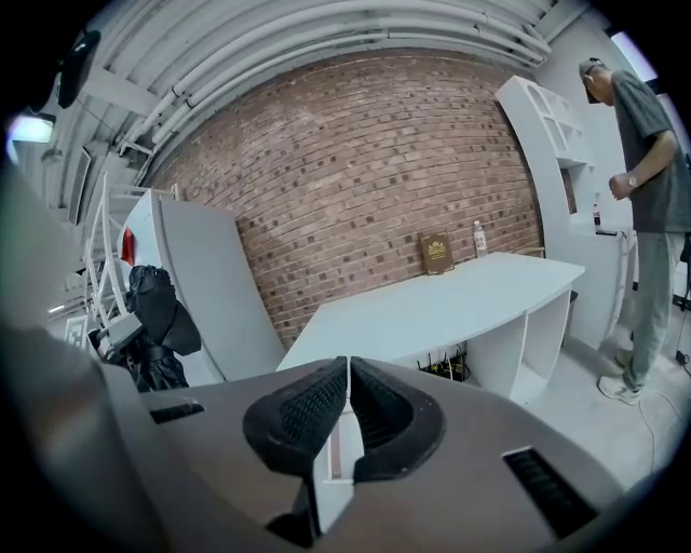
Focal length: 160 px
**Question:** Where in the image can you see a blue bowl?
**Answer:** No blue bowl in view, so I can't say.

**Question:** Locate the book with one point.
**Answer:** x=437, y=251

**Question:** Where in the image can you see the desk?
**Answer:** x=433, y=308

